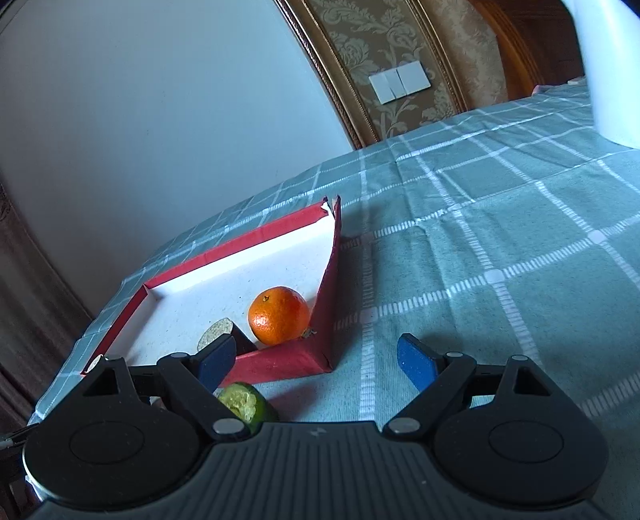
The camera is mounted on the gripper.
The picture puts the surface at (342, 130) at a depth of 827 millimetres.
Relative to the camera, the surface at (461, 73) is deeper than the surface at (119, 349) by 418 millimetres.
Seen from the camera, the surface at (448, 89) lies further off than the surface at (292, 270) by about 432 millimetres.
